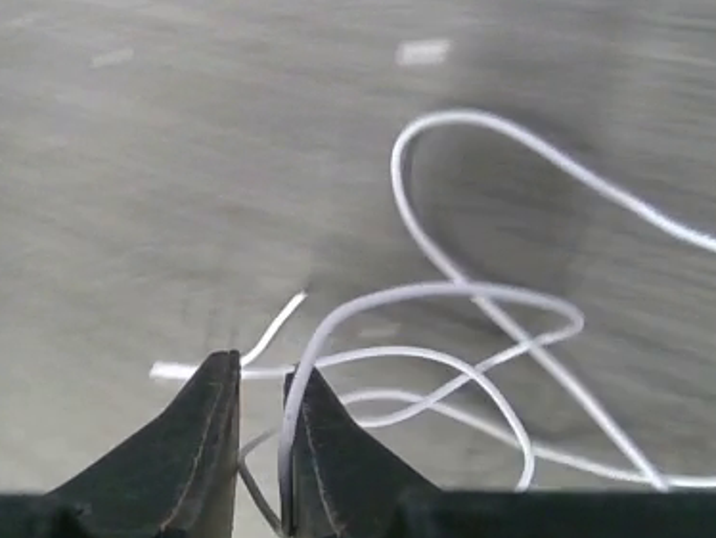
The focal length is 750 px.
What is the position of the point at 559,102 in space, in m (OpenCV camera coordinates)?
(0.038, -0.031, 0.147)

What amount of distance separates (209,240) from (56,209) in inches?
2.03

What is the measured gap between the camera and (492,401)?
16.7 centimetres

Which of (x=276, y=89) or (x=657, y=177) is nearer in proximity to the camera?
(x=657, y=177)

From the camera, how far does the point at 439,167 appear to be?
0.158m

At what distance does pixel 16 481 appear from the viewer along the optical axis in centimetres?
24.3

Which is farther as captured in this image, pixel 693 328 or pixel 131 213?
pixel 131 213

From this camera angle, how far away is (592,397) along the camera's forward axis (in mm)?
159

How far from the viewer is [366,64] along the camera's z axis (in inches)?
6.24

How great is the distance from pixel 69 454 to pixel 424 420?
0.121 metres

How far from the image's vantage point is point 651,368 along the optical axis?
0.501 feet

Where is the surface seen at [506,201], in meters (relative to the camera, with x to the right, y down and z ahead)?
(0.029, -0.013, 0.155)

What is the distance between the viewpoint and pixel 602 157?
0.146m

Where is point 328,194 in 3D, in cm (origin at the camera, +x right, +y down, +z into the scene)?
(-0.7, -1.7, 17.0)

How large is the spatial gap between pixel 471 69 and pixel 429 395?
0.235 feet

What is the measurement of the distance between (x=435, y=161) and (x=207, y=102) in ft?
0.187

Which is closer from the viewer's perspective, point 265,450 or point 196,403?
point 196,403

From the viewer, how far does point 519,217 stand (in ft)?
0.508

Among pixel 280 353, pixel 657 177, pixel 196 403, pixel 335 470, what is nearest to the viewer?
pixel 335 470

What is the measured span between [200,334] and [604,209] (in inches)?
4.07

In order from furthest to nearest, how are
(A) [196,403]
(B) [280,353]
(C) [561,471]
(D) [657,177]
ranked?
(B) [280,353] → (C) [561,471] → (D) [657,177] → (A) [196,403]

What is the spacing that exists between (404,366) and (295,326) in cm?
2.8

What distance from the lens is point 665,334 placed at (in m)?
0.150
